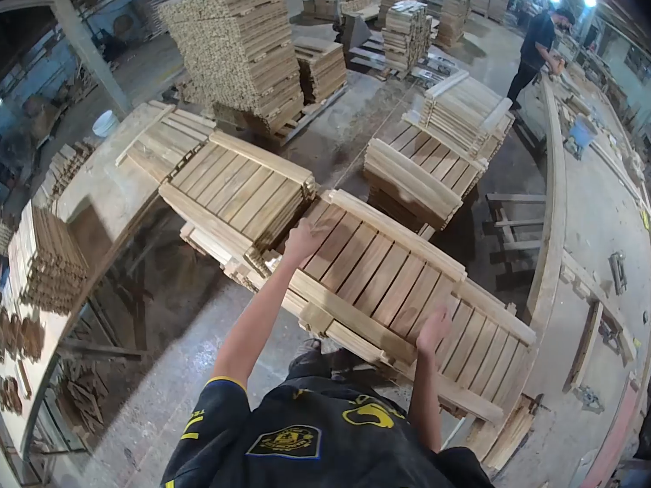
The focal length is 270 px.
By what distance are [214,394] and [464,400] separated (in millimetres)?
632

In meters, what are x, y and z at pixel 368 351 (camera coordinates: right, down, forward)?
(0.134, 0.320, 0.743)

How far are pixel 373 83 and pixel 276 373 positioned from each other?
2536mm

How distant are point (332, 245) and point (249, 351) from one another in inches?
14.65

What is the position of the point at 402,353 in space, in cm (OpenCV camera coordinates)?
(18.1, 25.1, 55.8)

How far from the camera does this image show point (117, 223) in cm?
81.0

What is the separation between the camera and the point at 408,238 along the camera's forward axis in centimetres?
67.6

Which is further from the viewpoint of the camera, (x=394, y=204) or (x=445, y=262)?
(x=394, y=204)

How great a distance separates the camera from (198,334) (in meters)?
1.403

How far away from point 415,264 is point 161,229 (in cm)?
173.6

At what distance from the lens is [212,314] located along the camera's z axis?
1.443m

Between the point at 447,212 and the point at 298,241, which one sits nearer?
the point at 298,241

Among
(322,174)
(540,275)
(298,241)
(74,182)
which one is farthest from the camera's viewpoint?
(322,174)

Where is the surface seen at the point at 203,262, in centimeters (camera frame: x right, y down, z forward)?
(-76.9, 11.6, 154.7)

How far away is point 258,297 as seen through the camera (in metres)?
0.446

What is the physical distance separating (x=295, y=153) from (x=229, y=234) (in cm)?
140.6

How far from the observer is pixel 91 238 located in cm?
82.2

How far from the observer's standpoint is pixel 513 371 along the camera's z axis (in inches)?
22.37

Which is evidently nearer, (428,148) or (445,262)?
(445,262)

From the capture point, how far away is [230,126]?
2.007 metres

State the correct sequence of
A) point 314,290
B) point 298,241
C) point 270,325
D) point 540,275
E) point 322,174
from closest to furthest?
point 270,325
point 298,241
point 314,290
point 540,275
point 322,174

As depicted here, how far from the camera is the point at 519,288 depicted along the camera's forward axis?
4.795 feet

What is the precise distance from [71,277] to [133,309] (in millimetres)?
868
